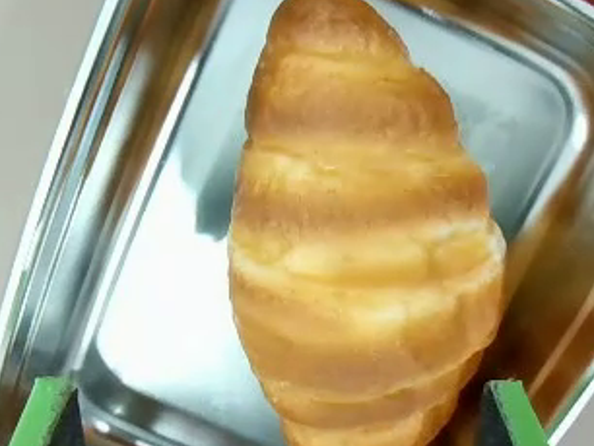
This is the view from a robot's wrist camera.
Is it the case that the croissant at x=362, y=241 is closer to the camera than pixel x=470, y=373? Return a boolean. True
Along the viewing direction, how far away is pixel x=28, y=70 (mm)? 183 mm
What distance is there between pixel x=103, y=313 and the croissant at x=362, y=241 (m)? 0.094 m
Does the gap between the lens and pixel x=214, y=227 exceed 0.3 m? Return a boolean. False
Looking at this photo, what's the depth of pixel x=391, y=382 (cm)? 15.7 cm
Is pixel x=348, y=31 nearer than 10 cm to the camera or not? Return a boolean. False
